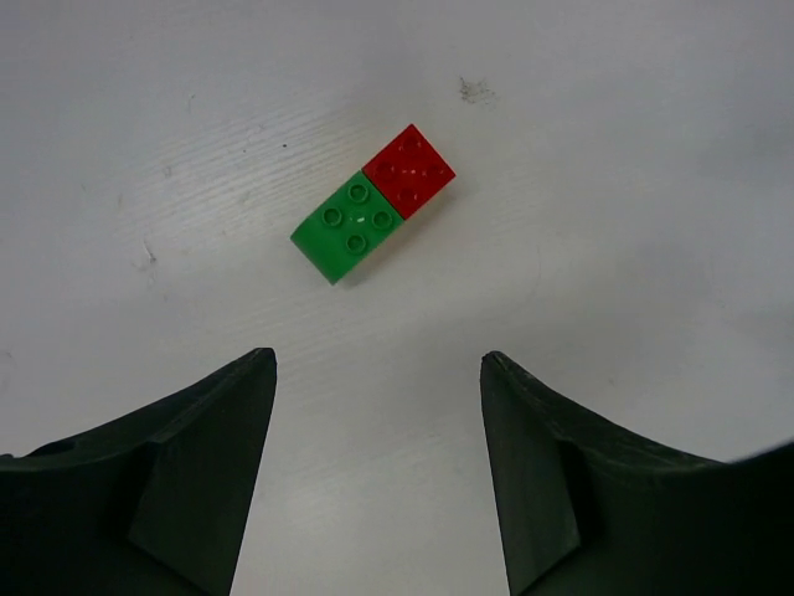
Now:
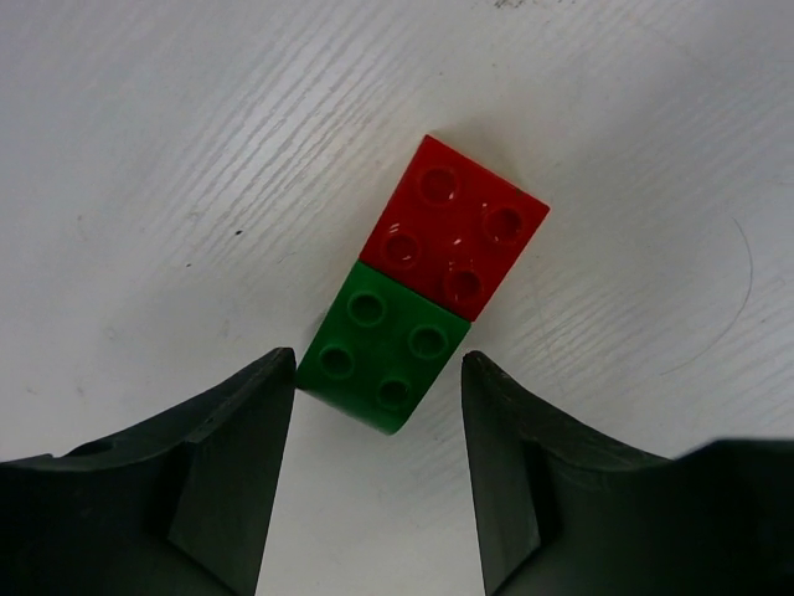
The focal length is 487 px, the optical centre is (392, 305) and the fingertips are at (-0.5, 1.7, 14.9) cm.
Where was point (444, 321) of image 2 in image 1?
[392, 212]
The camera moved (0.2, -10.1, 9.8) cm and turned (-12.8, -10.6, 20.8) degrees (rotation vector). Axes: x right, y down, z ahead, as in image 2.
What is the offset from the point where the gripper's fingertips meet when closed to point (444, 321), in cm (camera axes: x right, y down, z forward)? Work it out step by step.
In image 1: (392, 212)
Lens distortion: small
With the camera's turn undone = (392, 212) rotated by (12.8, 10.6, -20.8) degrees = (428, 82)
Disparity in y = 82 - 321 = -239 px
Pixels from centre = 82 - 305 = -223 px
Depth = (focal length · move down - pixels from centre · move ahead) / disparity = (487 · (-10.1) - (-223) · 9.8) / (-239) = (-4918.7 - (-2185.4)) / (-239) = -2733.3 / (-239) = 11.4 cm
Right of the camera = (x - centre x) · depth / focal length = (444 - 392) · 11.4 / 487 = 1.2 cm
Down from the camera = (y - centre y) · depth / focal length = (321 - 305) · 11.4 / 487 = 0.4 cm
Offset = (right, down, depth) - fingertips = (1.2, 0.4, 11.4) - (-0.5, 1.7, 14.9) = (1.7, -1.3, -3.5) cm
Would closing now pinch that exact spot? no
